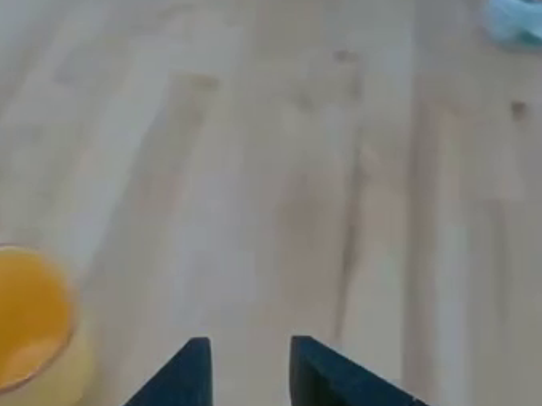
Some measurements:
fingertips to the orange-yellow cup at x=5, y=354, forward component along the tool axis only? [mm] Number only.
196
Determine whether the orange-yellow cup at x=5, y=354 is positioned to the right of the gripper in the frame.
Nope.
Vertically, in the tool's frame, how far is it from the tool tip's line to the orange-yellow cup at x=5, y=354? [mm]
down 114
